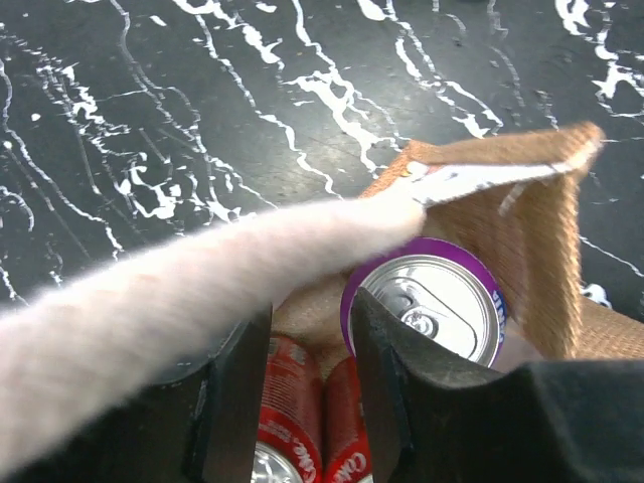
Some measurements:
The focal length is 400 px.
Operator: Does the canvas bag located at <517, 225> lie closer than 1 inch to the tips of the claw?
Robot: no
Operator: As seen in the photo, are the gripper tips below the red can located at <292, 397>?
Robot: no
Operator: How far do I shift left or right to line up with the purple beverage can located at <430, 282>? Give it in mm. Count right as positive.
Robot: 49
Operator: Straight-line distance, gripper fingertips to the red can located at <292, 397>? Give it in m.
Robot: 0.064
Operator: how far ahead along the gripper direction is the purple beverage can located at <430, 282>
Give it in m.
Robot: 0.012
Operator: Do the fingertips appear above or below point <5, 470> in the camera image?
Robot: above
